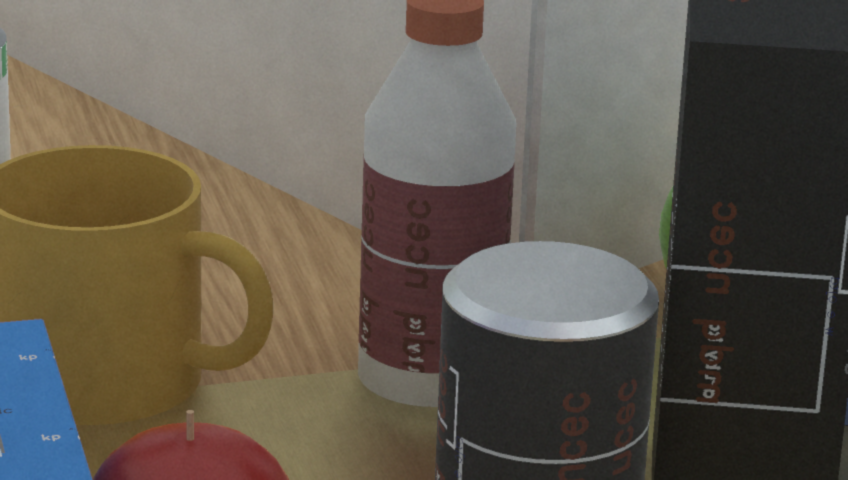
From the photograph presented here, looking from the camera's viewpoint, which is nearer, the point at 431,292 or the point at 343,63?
the point at 431,292

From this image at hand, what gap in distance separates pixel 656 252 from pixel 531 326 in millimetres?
328

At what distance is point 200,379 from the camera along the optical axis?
40.31 inches

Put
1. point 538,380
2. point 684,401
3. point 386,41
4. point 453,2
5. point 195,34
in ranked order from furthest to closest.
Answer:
point 195,34 > point 386,41 > point 453,2 > point 684,401 > point 538,380

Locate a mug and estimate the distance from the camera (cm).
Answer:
[119,276], 96.3 cm

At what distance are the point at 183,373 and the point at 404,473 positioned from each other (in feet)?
0.342

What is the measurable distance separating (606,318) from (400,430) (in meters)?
0.177

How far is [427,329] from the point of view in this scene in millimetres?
996

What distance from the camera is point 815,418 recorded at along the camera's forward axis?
0.902m

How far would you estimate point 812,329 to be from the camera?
888mm

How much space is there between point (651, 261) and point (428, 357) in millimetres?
185

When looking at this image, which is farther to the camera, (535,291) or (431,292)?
(431,292)

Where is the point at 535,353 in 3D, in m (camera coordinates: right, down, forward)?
(0.037, 0.037, 0.832)

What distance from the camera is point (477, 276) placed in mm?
863

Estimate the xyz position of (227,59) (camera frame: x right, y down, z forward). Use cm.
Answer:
(-9.5, -8.7, 122.2)

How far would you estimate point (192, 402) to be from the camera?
100.7cm

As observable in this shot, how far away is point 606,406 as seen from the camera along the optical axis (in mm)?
846

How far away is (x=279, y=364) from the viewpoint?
41.16 inches
